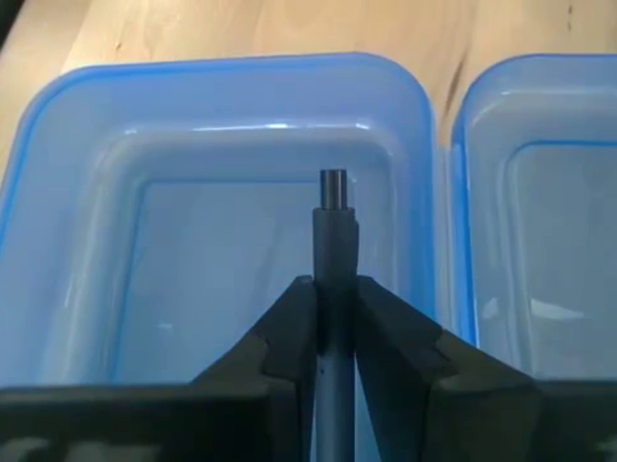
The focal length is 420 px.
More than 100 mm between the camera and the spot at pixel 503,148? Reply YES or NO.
YES
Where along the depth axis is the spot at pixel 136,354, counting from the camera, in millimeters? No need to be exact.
156 mm
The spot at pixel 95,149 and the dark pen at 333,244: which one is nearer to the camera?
The dark pen at 333,244
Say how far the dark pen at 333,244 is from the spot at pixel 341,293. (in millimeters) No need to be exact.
11 mm
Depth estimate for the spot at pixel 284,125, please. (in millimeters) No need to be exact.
172 mm
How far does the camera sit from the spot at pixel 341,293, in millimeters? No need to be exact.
94 mm
